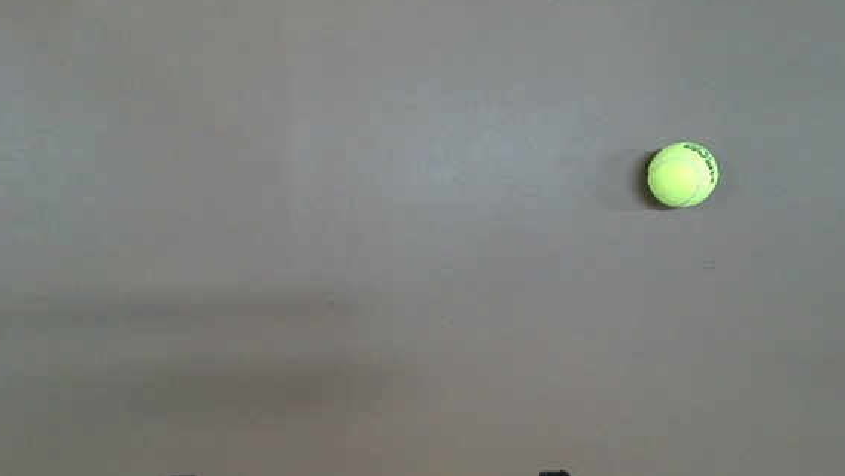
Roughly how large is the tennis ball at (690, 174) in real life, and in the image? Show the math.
True size ~ 6.5 cm
Endpoints: (649, 174), (717, 174)
Size in the image = 717 - 649 = 68 px
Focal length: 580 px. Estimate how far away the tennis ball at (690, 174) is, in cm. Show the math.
Depth = focal length * true size / size in the image = 580 * 6.5 / 68 = 55.4 cm
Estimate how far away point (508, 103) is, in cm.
61.4
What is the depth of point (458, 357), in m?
0.64
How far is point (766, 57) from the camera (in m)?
0.62
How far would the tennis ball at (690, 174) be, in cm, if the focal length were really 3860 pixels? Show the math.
Depth = focal length * true size / size in the image = 3860 * 6.5 / 68 = 369.0 cm
